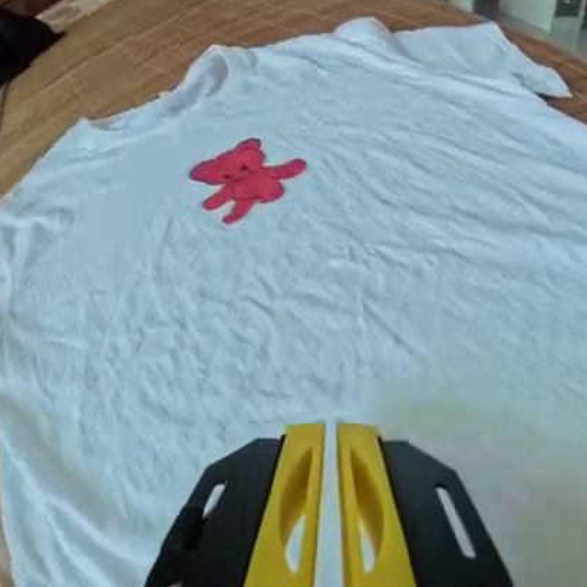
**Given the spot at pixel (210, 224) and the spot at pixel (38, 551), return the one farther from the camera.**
The spot at pixel (210, 224).

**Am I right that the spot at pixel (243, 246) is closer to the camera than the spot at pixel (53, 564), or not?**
Nope.

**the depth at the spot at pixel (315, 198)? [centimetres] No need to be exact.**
34 centimetres.

